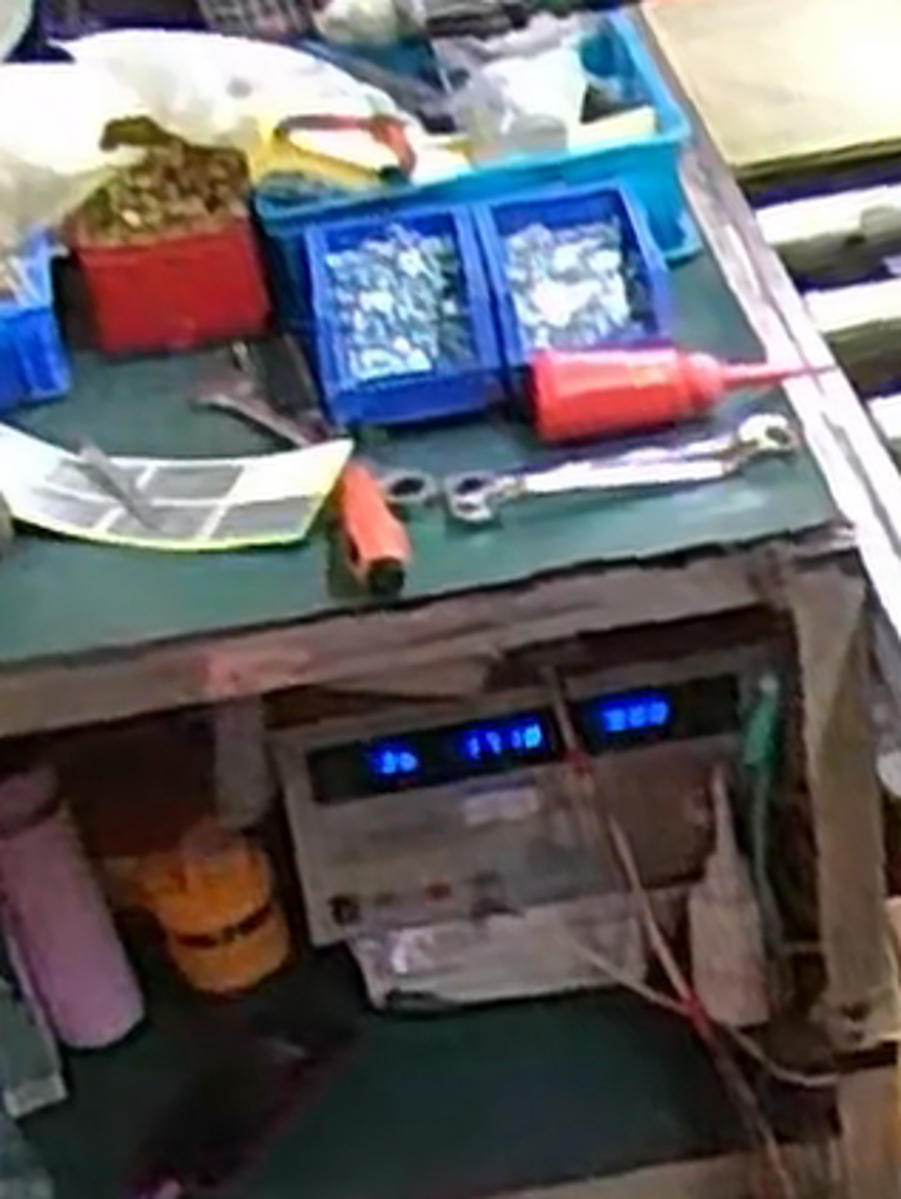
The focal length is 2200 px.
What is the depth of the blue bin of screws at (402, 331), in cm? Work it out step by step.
Edge pixels: (377, 213), (414, 425)
Actual span ≈ 12.1 cm
Apparent span = √((414 − 377)² + (425 − 213)²) = 215 px
Distance = focal length × actual span ÷ apparent span = 2200 × 12.1 ÷ 215 = 123.8 cm
